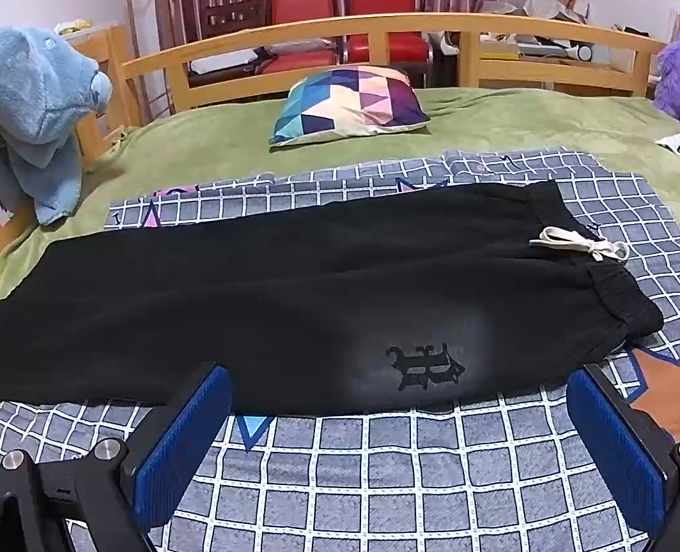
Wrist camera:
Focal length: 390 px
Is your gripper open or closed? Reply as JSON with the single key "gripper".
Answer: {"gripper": "open"}
Report the depth value at the spot at pixel 276,87.
Answer: about 1107 mm
How far is the spot at pixel 276,87 located from the spot at pixel 228,103?
Answer: about 162 mm
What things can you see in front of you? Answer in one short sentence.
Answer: I can see black trousers on a grey checked cloth, a patterned cushion, a blue plush toy, part of a purple fluffy thing, a green bed cover and red chairs behind a wooden bed frame.
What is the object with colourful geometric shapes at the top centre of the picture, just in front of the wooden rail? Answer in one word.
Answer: Cushion
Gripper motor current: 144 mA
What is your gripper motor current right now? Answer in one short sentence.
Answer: My gripper motor current is 144 mA.
From this vantage point, how far off is the black logo at 424,365?
Answer: about 359 mm
